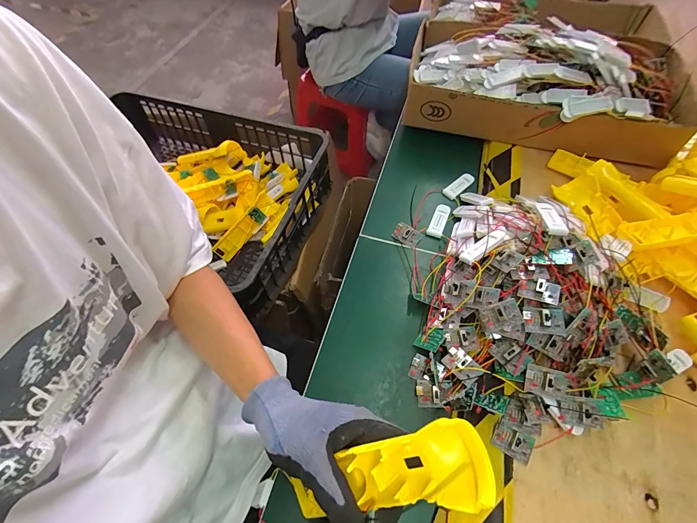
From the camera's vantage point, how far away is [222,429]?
389mm

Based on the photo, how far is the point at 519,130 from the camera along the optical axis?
49.3cm

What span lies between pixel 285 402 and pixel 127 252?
0.627 ft

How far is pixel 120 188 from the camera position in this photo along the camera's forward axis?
0.275m

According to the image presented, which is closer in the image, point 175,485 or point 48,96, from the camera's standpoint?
point 48,96

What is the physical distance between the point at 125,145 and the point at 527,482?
0.453 metres

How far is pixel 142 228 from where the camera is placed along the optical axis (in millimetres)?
310

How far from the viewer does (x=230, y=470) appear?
38.3 centimetres

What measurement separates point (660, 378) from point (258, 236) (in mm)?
646

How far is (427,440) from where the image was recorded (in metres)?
0.222

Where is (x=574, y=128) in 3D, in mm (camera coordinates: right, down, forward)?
(319, -188, 459)

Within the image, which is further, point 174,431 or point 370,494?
point 174,431

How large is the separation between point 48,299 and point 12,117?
112 mm

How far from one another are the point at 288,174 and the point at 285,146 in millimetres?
63

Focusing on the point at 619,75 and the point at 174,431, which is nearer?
the point at 174,431

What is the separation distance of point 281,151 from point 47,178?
60.4cm

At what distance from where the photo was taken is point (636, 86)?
1.456 ft

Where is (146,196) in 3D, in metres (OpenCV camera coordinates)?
(-0.188, -0.060, 0.304)

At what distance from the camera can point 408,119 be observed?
554mm

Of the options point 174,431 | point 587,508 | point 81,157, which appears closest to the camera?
point 81,157

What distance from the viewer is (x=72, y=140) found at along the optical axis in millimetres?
225

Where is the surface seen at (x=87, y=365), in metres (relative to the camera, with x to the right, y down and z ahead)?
(-0.203, 0.081, 0.253)

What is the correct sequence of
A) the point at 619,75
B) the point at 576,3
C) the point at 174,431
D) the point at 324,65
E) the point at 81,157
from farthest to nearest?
the point at 324,65 > the point at 576,3 > the point at 619,75 > the point at 174,431 > the point at 81,157
